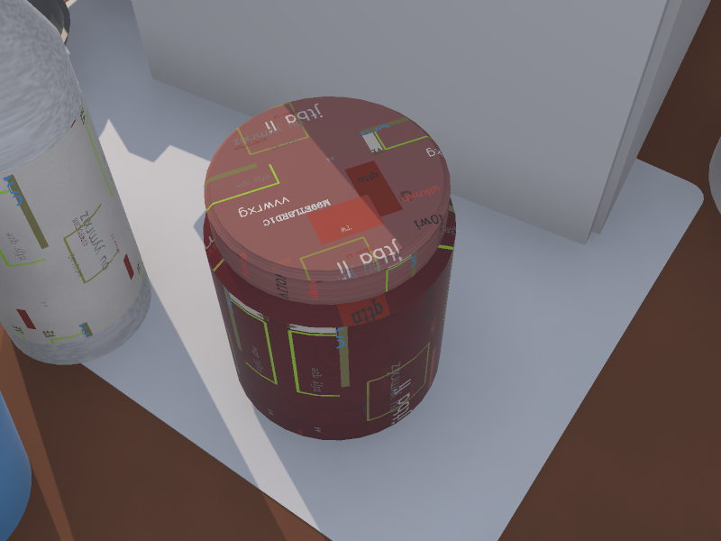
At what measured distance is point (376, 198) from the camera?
0.771 ft

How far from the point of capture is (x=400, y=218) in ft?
0.756

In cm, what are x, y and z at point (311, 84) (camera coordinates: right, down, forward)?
(-2.1, -7.9, 35.9)

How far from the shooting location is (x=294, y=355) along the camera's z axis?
24.8 centimetres

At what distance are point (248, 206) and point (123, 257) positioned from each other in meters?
0.085

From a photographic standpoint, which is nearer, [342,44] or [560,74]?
[560,74]

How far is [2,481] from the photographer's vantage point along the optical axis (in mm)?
259

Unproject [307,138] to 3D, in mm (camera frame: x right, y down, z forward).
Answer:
(-16, -39, 249)

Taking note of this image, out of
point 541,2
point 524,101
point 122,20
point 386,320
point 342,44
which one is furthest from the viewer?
point 122,20

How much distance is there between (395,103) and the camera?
0.342m

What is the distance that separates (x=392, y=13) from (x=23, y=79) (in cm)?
13.8

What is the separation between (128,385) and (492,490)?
0.137m

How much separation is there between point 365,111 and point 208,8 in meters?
0.134

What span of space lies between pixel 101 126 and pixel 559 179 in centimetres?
21.1

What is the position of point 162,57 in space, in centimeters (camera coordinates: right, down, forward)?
(-9.3, -10.0, 39.6)

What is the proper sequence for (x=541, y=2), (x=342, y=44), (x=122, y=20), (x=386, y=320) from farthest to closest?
1. (x=122, y=20)
2. (x=342, y=44)
3. (x=541, y=2)
4. (x=386, y=320)

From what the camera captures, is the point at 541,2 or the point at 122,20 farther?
the point at 122,20

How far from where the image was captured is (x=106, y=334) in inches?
12.28

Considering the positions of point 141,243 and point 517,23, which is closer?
point 517,23

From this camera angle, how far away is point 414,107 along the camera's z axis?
13.33 inches

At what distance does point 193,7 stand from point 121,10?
104 mm

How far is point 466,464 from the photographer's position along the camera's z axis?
0.292 metres

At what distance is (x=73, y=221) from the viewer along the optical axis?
0.265 m
